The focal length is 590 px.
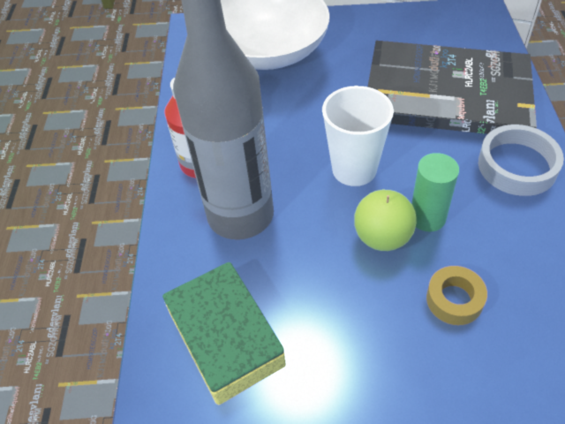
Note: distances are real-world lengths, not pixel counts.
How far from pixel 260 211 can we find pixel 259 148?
8.7 cm

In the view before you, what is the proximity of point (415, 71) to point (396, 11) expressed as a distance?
0.171m

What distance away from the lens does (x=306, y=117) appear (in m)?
0.764

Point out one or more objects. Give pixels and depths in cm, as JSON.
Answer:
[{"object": "cylinder", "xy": [433, 191], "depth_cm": 58.9}, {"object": "book", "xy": [454, 87], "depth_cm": 75.7}, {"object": "bowl", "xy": [275, 29], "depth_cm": 87.7}, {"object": "cup", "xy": [351, 147], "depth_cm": 62.6}]

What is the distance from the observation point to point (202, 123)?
0.517 meters

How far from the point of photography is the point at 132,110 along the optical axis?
199.4 cm

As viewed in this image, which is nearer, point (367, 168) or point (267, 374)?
point (267, 374)

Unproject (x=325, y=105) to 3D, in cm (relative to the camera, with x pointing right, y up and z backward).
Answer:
(4.6, 11.4, -63.6)

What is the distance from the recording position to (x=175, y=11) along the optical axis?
233.8cm

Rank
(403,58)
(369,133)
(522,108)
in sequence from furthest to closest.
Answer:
(403,58) → (522,108) → (369,133)

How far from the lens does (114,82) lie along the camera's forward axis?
2.090 m

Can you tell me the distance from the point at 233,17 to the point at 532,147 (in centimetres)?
46.2

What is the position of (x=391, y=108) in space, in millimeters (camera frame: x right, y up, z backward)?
(117, 111, -628)

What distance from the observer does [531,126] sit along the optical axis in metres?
0.705

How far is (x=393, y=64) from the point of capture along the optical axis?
0.792 meters

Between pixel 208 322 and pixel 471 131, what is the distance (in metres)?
0.408

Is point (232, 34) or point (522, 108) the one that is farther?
point (232, 34)

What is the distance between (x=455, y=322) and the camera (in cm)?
56.8
